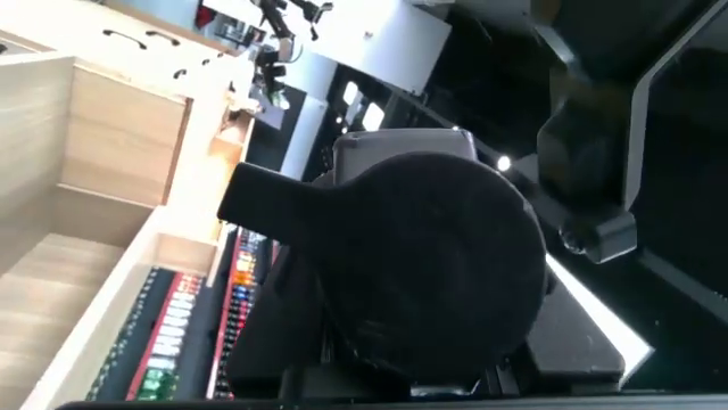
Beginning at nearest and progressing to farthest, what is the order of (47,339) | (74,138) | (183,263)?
(47,339) < (74,138) < (183,263)

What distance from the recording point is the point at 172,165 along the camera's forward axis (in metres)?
0.973

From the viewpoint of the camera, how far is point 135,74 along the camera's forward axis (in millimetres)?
937

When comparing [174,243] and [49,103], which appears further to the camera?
[174,243]

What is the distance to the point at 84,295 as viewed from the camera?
2.821 ft

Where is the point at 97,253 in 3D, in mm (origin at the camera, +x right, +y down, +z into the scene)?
(-709, 137, 990)

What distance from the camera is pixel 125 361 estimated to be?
2438 mm

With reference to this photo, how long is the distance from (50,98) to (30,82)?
0.321 ft

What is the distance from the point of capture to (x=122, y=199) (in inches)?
39.61

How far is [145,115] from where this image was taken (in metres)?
0.956

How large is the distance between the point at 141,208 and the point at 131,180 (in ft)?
0.267

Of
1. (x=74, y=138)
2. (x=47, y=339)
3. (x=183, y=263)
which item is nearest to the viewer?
(x=47, y=339)

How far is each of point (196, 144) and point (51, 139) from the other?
382 mm

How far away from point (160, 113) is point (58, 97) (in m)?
0.211

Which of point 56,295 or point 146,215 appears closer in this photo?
point 56,295

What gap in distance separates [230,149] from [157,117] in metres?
0.935

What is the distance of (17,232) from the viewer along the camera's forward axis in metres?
0.895

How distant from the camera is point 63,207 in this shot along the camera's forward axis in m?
0.972

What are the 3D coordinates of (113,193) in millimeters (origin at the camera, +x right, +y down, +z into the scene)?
(-677, -25, 1007)

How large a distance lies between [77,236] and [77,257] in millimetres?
92

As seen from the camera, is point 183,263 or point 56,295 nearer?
point 56,295

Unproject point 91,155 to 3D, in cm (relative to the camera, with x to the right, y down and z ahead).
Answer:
(-70.1, -12.1, 95.9)

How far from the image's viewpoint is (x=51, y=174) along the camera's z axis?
3.112 ft
